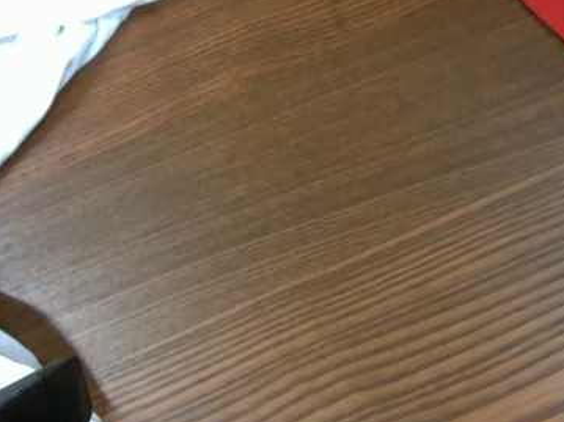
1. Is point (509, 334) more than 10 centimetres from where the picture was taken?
yes
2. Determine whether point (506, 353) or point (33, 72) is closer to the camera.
Point (506, 353).
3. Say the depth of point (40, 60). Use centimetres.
Close to 32.9 centimetres.
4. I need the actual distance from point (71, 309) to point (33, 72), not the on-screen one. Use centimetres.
Estimated: 14.6 centimetres.
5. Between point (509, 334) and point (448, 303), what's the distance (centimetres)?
I get 3.9 centimetres.
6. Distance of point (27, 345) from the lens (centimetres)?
It's about 31.8 centimetres away.
